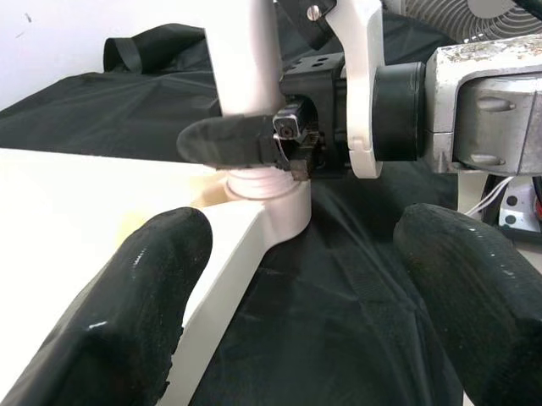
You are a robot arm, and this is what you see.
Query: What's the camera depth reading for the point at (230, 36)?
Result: around 16.1 centimeters
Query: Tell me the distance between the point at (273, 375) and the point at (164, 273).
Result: around 12.5 centimeters
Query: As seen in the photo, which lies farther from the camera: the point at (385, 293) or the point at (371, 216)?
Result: the point at (371, 216)
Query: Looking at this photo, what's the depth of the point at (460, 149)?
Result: around 13.8 centimeters
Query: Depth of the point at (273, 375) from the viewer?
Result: around 17.1 centimeters
